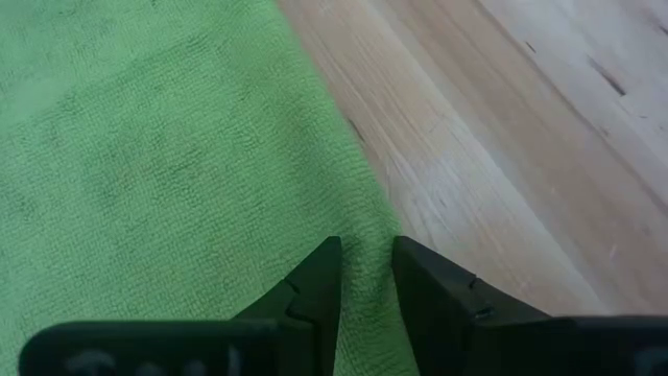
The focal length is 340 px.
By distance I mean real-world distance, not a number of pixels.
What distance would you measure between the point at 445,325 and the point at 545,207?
0.218ft

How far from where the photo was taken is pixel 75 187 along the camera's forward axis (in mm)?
128

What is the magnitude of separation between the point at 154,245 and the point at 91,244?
0.025 meters

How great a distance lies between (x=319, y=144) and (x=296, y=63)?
0.035 meters

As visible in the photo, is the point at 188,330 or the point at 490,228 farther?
the point at 490,228

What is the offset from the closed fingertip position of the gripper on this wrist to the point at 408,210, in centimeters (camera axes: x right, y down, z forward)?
(1.5, -1.1, 0.6)

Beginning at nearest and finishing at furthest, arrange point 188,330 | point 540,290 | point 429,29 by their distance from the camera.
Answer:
point 188,330 < point 540,290 < point 429,29

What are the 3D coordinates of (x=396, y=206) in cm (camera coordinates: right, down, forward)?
(2.1, 0.6, 11.6)

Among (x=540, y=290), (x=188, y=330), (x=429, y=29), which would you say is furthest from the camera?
(x=429, y=29)

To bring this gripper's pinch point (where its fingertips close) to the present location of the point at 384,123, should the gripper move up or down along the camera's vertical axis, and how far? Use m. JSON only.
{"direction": "up", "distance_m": 0.042}

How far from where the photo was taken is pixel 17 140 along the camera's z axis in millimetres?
132

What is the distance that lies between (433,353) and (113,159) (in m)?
0.129

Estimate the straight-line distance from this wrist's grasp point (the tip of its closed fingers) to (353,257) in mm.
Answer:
6

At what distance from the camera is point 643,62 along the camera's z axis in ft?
0.381

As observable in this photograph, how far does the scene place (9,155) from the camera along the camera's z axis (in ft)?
0.431

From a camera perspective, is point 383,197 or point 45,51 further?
point 45,51

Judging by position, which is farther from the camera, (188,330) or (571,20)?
(571,20)

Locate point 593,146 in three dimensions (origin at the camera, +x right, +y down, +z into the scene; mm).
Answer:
(87, -14, 112)

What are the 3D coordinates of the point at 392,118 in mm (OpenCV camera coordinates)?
(21, -26, 122)

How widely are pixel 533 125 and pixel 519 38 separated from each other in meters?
0.034

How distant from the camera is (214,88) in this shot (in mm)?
132

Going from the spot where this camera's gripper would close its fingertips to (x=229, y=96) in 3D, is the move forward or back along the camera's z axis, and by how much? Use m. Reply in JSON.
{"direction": "forward", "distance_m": 0.021}

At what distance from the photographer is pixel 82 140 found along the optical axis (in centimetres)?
13.1

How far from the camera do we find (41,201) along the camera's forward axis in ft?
0.419

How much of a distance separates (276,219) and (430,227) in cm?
5.3

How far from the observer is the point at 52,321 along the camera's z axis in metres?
0.119

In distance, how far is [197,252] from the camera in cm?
11.8
